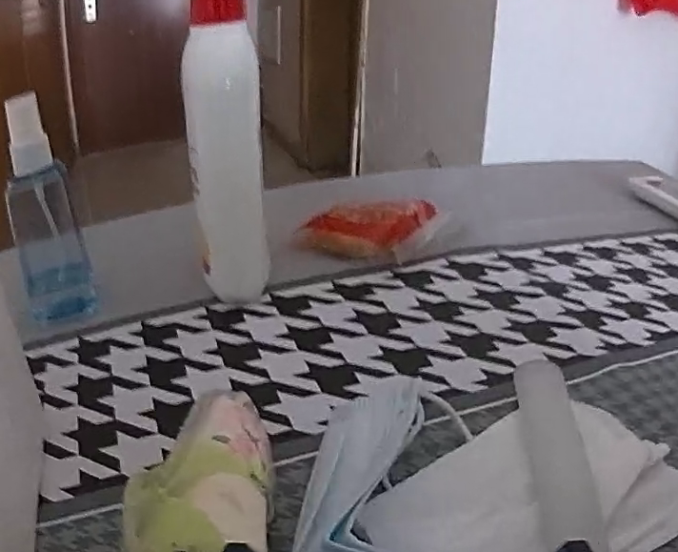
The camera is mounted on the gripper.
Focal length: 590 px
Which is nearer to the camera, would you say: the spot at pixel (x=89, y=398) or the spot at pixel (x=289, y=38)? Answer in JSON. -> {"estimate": "spot at pixel (x=89, y=398)"}
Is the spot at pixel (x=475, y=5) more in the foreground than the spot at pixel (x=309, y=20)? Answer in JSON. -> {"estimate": true}
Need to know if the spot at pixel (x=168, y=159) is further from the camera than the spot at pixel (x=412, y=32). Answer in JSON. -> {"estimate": true}
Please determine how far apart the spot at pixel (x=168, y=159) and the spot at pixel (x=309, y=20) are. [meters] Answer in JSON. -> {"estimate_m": 1.2}
